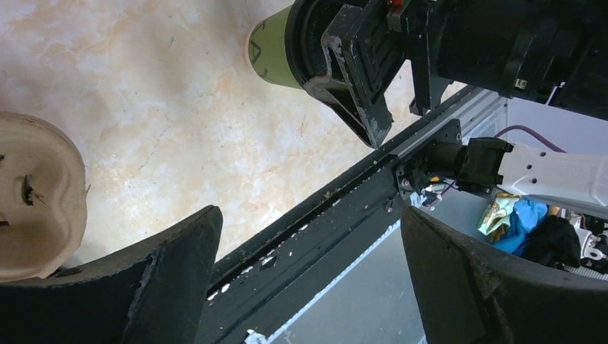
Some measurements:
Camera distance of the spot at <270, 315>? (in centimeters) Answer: Roughly 42.5cm.
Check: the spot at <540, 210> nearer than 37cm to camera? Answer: No.
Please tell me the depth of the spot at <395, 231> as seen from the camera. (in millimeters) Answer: Roughly 553mm.
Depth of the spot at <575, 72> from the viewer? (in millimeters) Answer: Roughly 132mm.
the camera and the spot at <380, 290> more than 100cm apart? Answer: No.
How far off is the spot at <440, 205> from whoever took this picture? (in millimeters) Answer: Roughly 632mm.
